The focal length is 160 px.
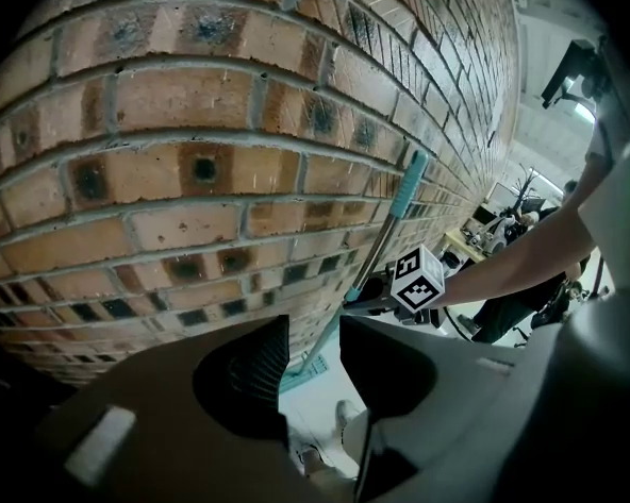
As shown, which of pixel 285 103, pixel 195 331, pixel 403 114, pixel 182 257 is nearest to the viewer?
pixel 285 103

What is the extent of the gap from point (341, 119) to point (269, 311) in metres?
0.370

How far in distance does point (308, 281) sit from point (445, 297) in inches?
11.15

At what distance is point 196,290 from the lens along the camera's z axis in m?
0.199

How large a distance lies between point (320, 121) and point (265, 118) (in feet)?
0.197

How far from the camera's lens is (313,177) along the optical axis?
18.4 centimetres

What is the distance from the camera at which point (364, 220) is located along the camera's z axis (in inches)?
12.11

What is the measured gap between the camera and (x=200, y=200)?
13.2 cm

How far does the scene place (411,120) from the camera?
0.193m

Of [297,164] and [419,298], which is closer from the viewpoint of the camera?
[297,164]

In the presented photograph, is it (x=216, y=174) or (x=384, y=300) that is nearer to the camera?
(x=216, y=174)

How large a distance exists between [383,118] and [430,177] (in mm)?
276

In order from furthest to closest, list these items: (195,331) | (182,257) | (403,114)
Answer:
(195,331)
(403,114)
(182,257)

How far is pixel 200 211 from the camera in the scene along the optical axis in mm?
138

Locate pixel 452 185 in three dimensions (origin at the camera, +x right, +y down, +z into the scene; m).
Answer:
(0.559, -0.258, 0.501)

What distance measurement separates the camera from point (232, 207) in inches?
6.13

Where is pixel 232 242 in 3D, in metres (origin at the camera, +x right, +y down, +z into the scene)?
(-0.102, -0.010, 0.185)

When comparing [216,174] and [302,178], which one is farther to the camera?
[302,178]

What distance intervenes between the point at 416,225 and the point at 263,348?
602mm

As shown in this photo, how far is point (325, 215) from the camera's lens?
239mm

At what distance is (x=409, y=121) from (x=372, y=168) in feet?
0.351

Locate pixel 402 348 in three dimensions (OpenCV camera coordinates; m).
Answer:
(0.034, 0.038, 0.053)

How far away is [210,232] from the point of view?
0.521 ft
